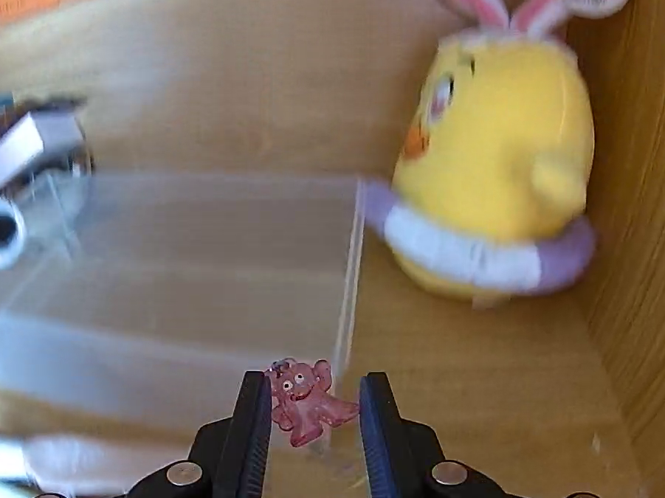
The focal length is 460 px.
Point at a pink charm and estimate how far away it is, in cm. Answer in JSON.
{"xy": [306, 400], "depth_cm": 12.9}
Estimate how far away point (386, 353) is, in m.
0.271
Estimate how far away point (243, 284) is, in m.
0.324
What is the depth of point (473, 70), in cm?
22.7
